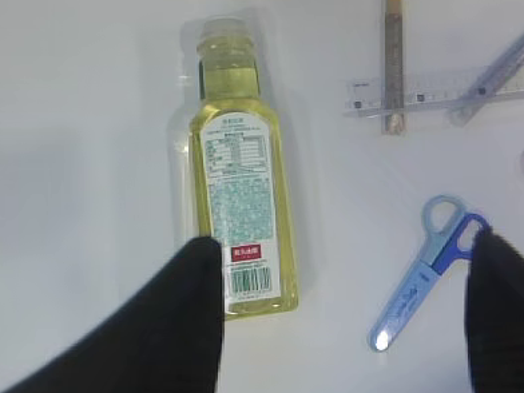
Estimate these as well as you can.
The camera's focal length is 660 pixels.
* **range to the bottle near (234,133) from gripper tips:** 12.1 in
* **gripper lateral delta to the blue scissors near (443,249):** right 2.9 in
* **gripper advance to level with the blue scissors near (443,249):** 12.1 in
